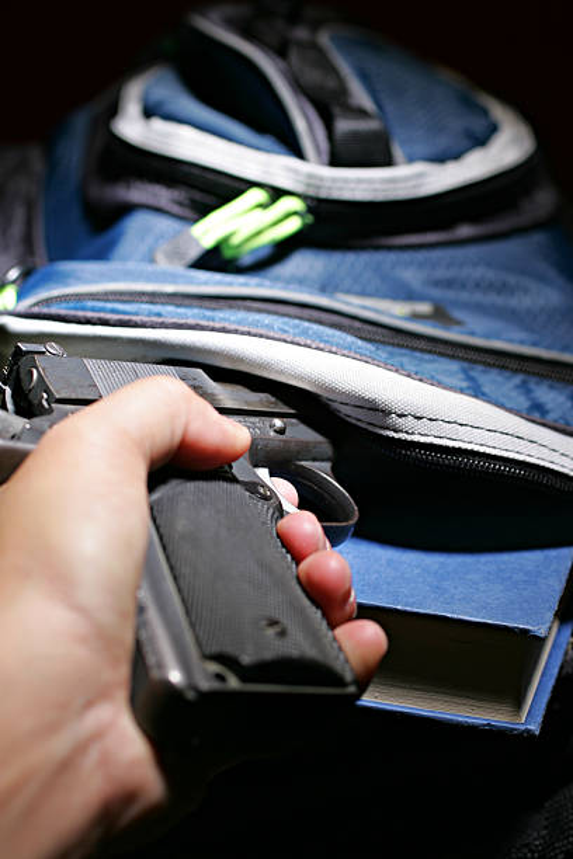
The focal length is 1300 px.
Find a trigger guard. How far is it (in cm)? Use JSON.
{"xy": [320, 497], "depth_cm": 59.0}
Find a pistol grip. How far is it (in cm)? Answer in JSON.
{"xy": [239, 594], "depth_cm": 46.0}
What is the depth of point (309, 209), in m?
0.730
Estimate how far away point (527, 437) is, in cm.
58.5
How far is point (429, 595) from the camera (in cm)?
56.6
